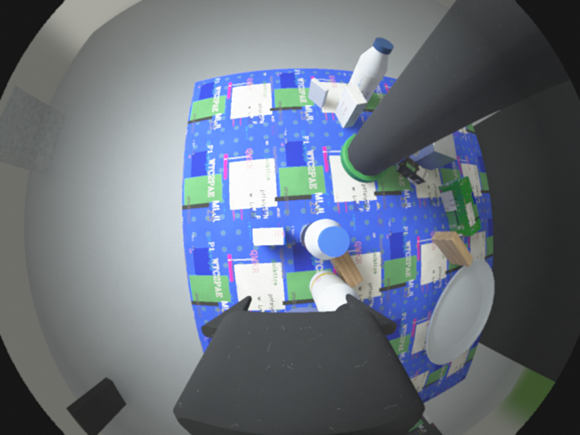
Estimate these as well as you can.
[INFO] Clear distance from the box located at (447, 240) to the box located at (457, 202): 2.6 centimeters
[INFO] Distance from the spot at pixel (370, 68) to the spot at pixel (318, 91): 10.2 centimeters
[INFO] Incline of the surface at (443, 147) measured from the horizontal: 0 deg
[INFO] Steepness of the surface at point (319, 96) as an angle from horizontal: 89 deg
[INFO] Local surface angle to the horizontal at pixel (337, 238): 0 deg
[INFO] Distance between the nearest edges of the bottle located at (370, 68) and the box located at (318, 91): 5.2 centimeters
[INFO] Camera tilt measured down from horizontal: 86 deg
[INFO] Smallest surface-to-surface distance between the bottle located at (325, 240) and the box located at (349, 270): 0.6 centimeters
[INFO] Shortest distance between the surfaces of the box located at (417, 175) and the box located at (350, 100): 11.4 centimeters
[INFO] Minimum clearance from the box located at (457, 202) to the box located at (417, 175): 5.9 centimeters
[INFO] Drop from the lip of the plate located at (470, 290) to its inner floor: 1.9 centimeters
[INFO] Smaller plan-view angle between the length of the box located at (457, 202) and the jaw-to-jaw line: 72 deg
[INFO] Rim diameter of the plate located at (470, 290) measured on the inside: 27.1 centimeters
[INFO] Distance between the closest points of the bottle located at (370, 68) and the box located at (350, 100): 2.4 centimeters
